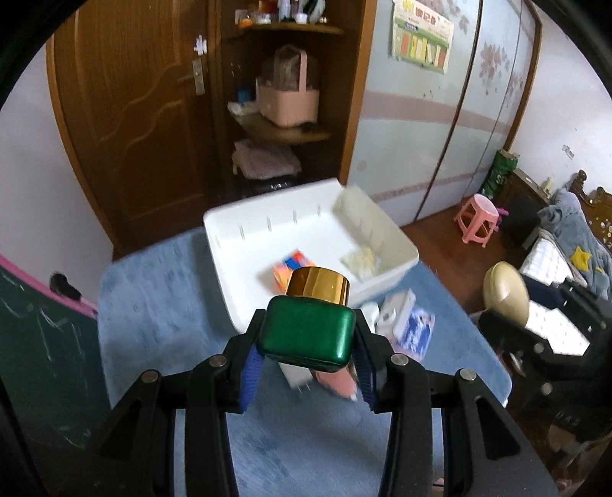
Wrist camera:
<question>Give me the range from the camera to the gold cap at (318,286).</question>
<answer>About 0.108 metres from the camera.</answer>
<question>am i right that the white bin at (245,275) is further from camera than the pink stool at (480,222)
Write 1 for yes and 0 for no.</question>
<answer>0</answer>
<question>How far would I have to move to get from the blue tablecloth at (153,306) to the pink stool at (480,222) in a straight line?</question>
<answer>About 1.833 metres apart.</answer>
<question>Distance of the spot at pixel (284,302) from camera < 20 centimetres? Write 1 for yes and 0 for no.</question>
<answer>1</answer>
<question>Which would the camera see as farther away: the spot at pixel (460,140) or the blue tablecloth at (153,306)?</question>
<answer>It would be the spot at pixel (460,140).</answer>
